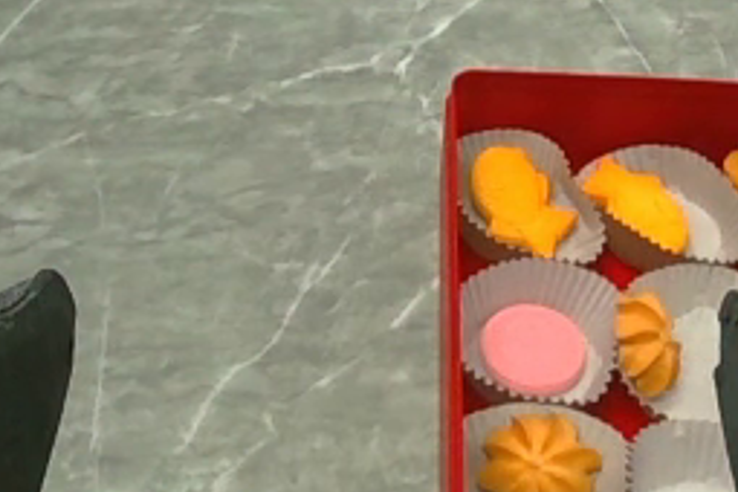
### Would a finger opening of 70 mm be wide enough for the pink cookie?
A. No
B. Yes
B.

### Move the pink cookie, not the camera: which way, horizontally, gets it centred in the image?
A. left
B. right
A.

